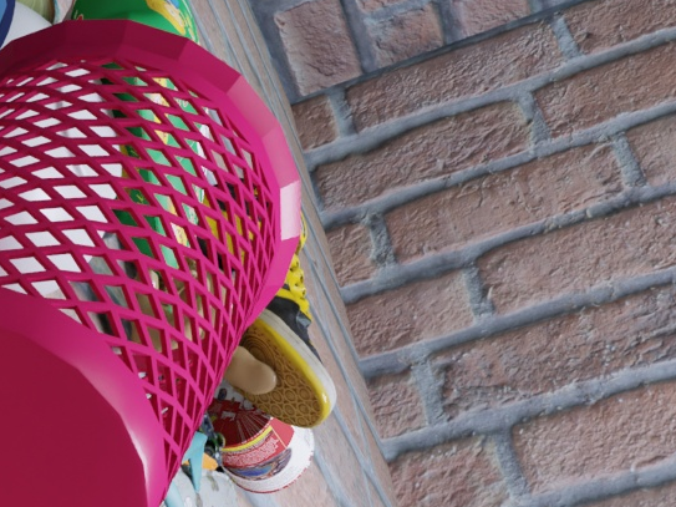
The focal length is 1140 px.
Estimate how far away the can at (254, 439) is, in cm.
99.0
